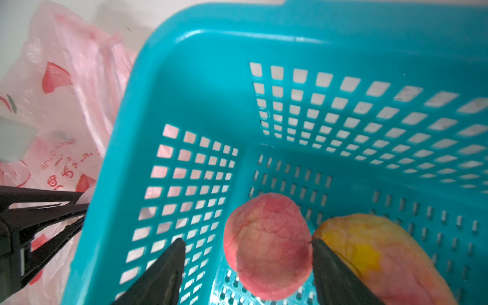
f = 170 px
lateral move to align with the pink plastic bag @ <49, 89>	Left by 11 inches
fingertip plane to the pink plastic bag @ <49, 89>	8 inches
